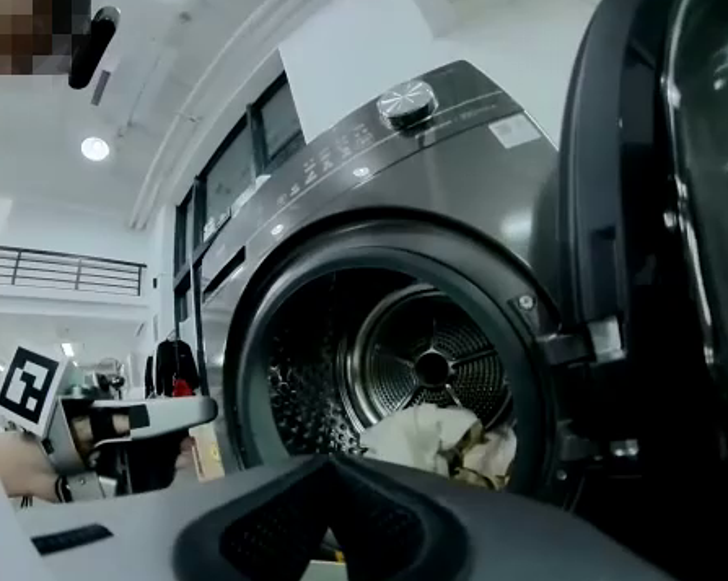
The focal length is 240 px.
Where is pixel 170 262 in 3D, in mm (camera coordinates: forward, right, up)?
(3708, -3497, 640)

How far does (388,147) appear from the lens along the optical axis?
261 mm

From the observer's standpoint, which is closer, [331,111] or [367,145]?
[367,145]

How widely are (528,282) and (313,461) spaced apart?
0.202 m

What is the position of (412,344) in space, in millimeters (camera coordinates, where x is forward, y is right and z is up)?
(703, 145, -154)

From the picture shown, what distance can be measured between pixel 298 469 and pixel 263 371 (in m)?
0.338

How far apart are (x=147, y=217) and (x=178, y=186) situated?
1.297 m

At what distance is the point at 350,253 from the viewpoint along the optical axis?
0.921 ft

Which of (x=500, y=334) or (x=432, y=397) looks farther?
(x=432, y=397)

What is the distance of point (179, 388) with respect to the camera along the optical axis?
2.322 meters

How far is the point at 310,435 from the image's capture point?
545 millimetres

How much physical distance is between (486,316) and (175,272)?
500.3cm

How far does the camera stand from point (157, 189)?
3.906 metres

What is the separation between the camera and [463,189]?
8.54 inches

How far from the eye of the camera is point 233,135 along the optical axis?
11.471 feet

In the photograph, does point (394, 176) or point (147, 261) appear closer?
point (394, 176)

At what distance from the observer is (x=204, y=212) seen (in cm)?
363.4

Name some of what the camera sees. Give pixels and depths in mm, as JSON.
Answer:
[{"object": "clothes", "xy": [437, 441], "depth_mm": 308}]
